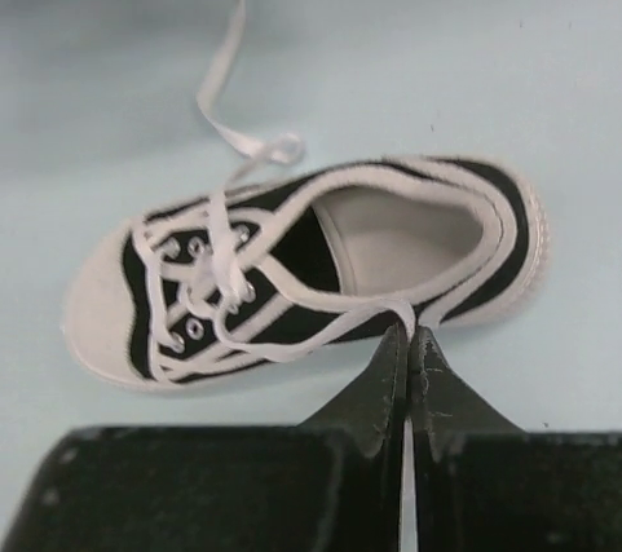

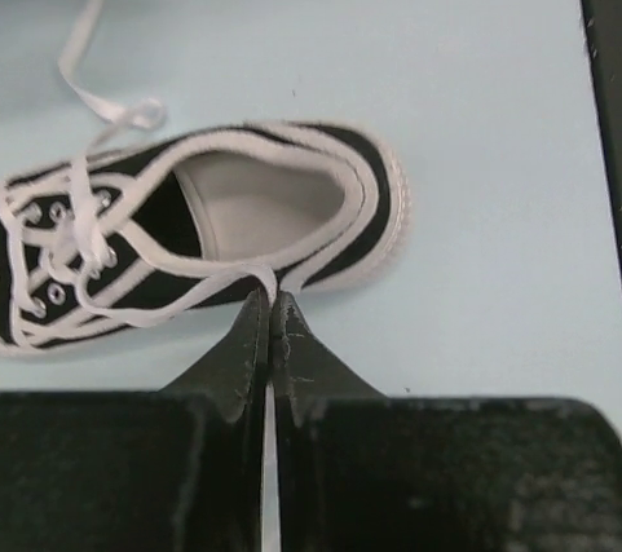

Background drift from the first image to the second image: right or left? left
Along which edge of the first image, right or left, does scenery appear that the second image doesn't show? left
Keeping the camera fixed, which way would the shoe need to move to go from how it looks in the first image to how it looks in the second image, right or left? left
